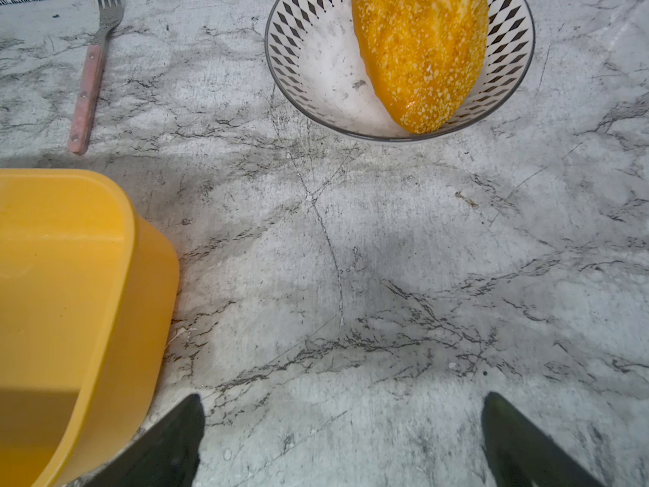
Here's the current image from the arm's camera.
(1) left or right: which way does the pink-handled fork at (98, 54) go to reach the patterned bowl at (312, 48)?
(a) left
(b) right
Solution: b
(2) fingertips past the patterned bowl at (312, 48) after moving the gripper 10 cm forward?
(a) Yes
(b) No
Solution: b
